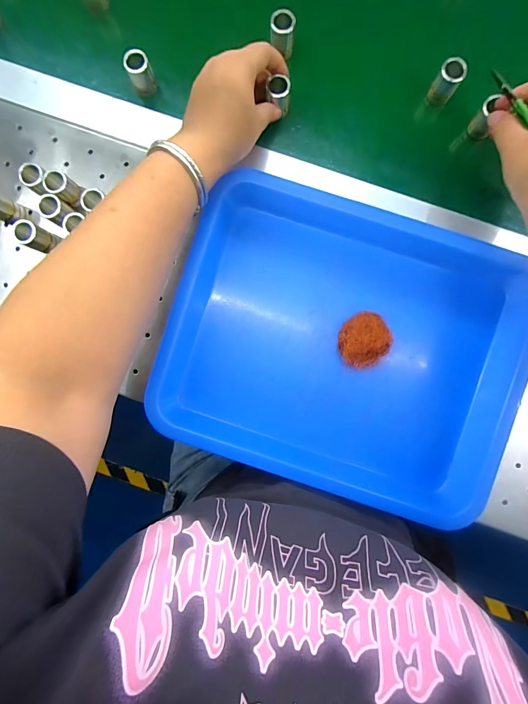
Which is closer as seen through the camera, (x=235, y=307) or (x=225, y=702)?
(x=225, y=702)

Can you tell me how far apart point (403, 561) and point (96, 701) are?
18.3 cm

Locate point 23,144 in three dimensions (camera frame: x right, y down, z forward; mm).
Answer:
(-244, -210, 329)

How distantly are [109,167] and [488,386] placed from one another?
43.4 cm

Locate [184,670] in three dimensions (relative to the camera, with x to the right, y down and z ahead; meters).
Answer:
(-0.038, 0.150, 0.153)

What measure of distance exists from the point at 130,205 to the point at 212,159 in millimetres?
77

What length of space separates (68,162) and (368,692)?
47.5 centimetres

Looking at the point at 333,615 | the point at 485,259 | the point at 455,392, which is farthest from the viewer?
the point at 455,392

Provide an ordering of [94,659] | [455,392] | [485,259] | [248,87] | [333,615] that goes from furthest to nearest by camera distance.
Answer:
[455,392]
[485,259]
[248,87]
[333,615]
[94,659]

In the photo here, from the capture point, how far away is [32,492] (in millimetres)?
161

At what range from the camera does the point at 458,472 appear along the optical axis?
30.9 centimetres

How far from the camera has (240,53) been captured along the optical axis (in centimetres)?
25.7

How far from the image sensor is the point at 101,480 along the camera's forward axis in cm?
96.8

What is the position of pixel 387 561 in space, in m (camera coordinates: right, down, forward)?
(0.083, 0.141, 0.217)

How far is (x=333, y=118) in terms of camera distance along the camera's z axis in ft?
1.11

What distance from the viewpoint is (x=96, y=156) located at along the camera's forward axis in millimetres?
331

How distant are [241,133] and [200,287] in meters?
0.13

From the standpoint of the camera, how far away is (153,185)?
23.1 cm

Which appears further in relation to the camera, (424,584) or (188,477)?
(188,477)

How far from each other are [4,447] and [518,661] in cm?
29.2

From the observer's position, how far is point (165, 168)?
236 millimetres

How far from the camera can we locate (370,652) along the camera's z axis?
6.96 inches

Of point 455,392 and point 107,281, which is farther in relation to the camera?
point 455,392
